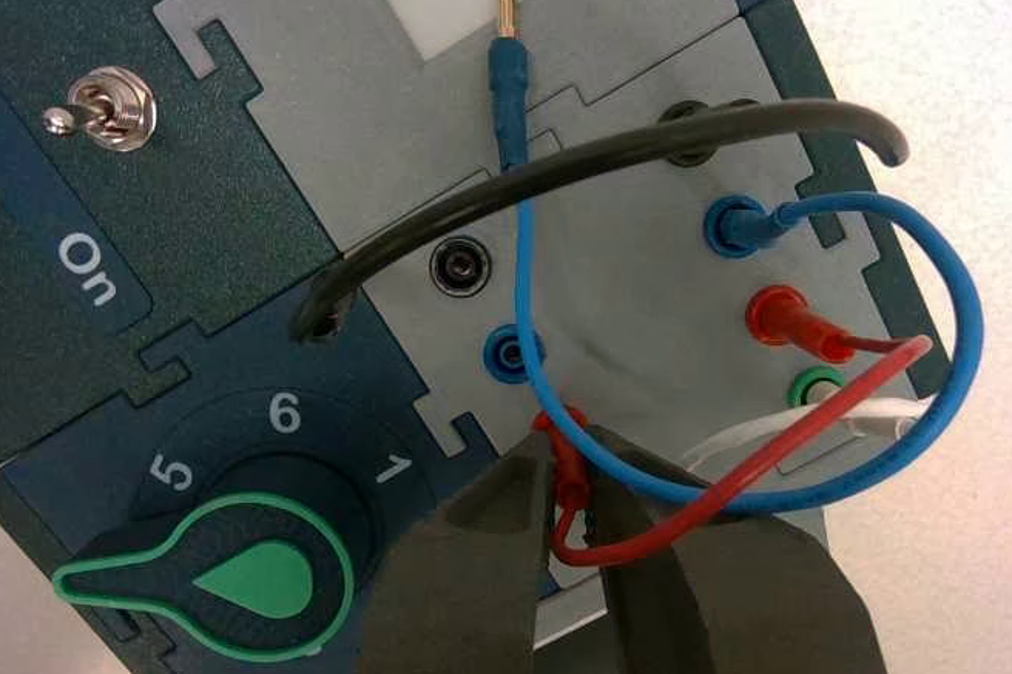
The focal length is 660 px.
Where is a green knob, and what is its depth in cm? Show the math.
Pixel: (215, 576)
Opposite edges: (121, 530), (348, 608)
Span in pixels = sqrt((348 - 121)^2 + (608 - 530)^2) = 240 px
Actual span ≈ 5.5 cm
Depth = focal length * actual span / span in pixels = 660 * 5.5 / 240 = 15.1 cm
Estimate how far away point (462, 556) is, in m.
0.08
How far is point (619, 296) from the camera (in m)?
0.15
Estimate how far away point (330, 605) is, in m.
0.14
